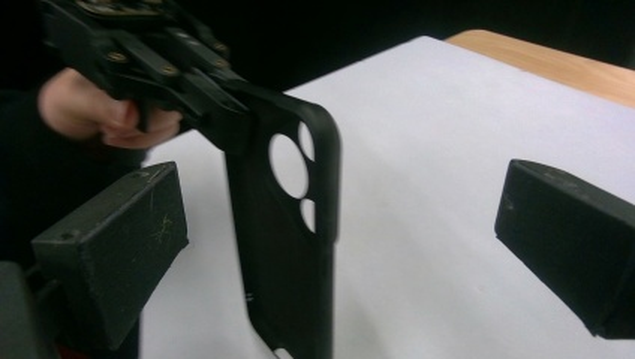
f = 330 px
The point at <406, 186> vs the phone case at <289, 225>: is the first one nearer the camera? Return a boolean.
false
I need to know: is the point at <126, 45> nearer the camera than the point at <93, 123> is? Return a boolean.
true
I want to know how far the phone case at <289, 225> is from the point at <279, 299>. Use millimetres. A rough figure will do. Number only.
56
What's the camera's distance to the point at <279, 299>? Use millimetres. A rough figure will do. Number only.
177
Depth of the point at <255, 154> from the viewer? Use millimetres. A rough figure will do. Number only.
151
